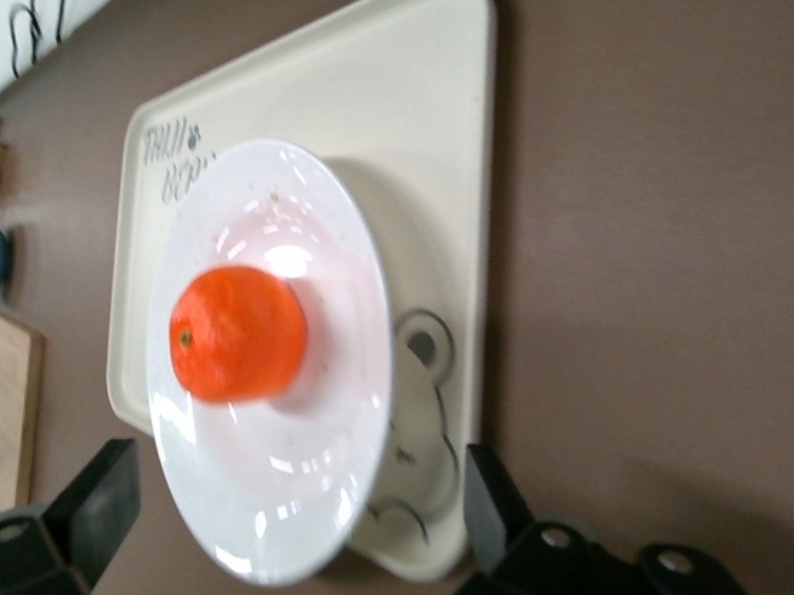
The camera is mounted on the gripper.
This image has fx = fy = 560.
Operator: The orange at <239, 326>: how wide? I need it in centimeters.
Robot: 7 cm
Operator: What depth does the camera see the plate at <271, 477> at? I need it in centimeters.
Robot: 30 cm
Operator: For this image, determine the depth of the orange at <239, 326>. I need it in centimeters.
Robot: 26 cm
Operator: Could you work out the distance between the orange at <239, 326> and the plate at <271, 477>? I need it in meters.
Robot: 0.09 m
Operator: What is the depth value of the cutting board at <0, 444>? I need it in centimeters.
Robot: 75 cm
